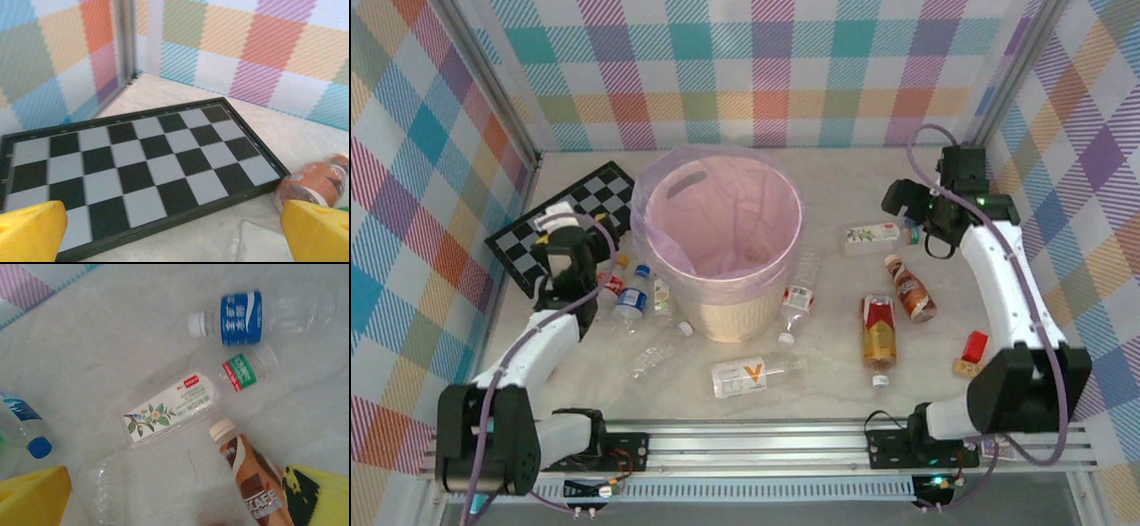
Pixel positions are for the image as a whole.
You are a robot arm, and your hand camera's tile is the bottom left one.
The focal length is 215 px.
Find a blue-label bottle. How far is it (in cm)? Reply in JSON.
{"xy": [240, 310], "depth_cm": 24.3}
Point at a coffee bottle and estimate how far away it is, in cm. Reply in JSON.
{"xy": [256, 487], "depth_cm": 22.5}
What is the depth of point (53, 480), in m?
0.082
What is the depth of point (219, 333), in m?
0.276
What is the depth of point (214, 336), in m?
0.315
